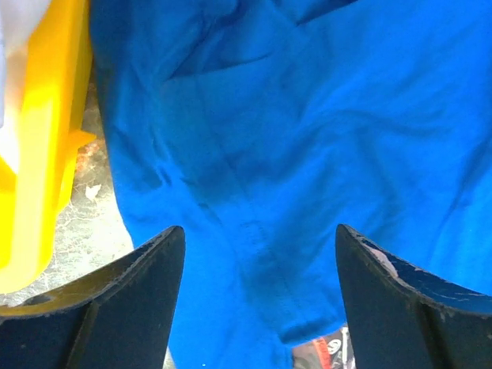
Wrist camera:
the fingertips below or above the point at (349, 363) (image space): Above.
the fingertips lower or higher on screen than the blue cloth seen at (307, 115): Lower.
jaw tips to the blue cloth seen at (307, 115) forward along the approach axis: 5.6 centimeters.
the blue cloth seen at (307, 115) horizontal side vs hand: Right.
